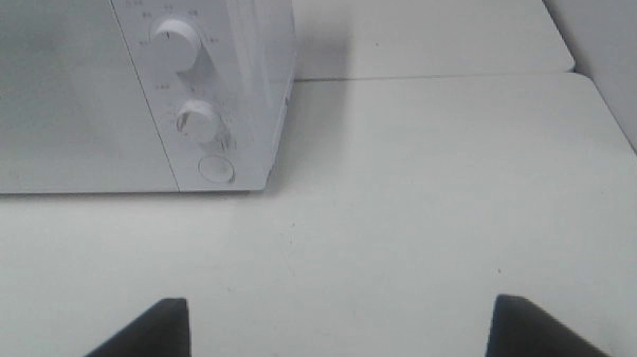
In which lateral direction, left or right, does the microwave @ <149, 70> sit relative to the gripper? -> left
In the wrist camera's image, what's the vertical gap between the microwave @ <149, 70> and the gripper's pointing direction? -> 11 mm up
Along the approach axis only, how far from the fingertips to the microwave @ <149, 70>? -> 377 mm
